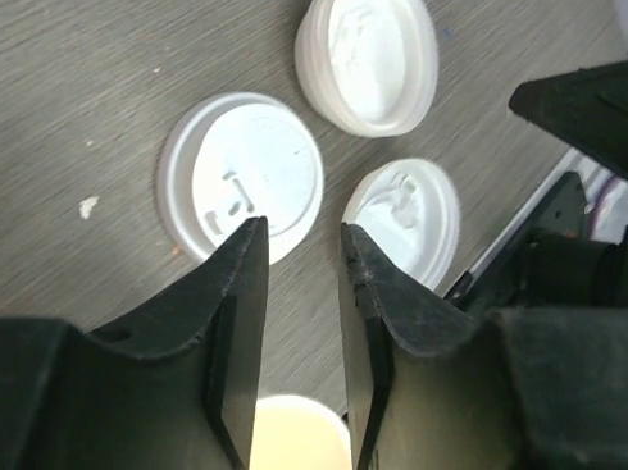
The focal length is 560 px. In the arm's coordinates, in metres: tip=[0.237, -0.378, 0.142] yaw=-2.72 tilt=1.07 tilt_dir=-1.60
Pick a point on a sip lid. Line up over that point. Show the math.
Sip lid: pixel (240, 162)
Where the gripper would land: (127, 214)
Gap right in the picture ≈ 0.047 m
Gap up in the picture ≈ 0.024 m
Picture right, in the arm's axes = (cos(yaw), sin(yaw)) = (cos(-2.72), sin(-2.72)) = (-0.912, -0.409)
Picture up, in the arm's axes = (-sin(yaw), cos(yaw)) = (0.409, -0.912)
Move = gap right × picture right + gap up × picture up = 0.047 × (-0.912, -0.409) + 0.024 × (0.409, -0.912) = (-0.033, -0.041) m
New position = tip + move = (0.237, -0.378) + (-0.033, -0.041) = (0.204, -0.419) m
Distance to move = √((-0.033)² + (-0.041)²) = 0.053 m
Lined up to begin with (within 0.02 m)? 0.053 ≥ 0.02, so no
